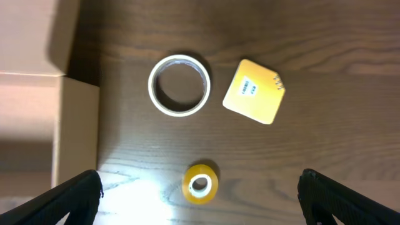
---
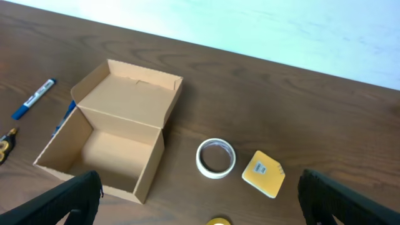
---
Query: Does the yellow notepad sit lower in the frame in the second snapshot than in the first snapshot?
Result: yes
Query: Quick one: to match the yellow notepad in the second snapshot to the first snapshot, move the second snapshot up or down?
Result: up
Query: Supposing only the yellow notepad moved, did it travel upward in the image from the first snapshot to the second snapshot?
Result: no
